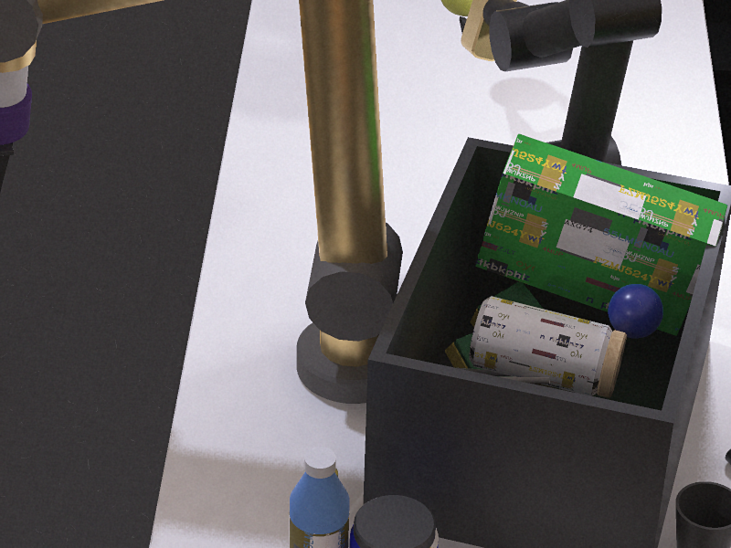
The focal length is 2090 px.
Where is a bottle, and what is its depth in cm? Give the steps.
Location: (319, 504)
Edge pixels: (290, 497), (348, 497)
Size in pixels = 348 - 290 = 58 px
Physical size ≈ 5.6 cm
Depth = focal length · physical size / size in pixels = 2090 · 5.6 / 58 = 201.8 cm
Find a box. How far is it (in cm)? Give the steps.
Location: (597, 230)
Edge pixels: (494, 199), (699, 269)
Size in pixels = √((699 - 494)² + (269 - 199)²) = 217 px
Physical size ≈ 23.0 cm
Depth = focal length · physical size / size in pixels = 2090 · 23.0 / 217 = 221.5 cm
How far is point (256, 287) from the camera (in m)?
2.465
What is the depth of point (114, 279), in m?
3.575
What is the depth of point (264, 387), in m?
2.325
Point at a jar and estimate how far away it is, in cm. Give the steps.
Location: (546, 347)
Edge pixels: (475, 329), (619, 366)
Size in pixels = √((619 - 475)² + (366 - 329)²) = 149 px
Physical size ≈ 15.1 cm
Depth = focal length · physical size / size in pixels = 2090 · 15.1 / 149 = 211.8 cm
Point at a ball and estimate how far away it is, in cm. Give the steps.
Location: (635, 310)
Edge pixels: (635, 284), (635, 338)
Size in pixels = 338 - 284 = 54 px
Physical size ≈ 5.6 cm
Depth = focal length · physical size / size in pixels = 2090 · 5.6 / 54 = 216.7 cm
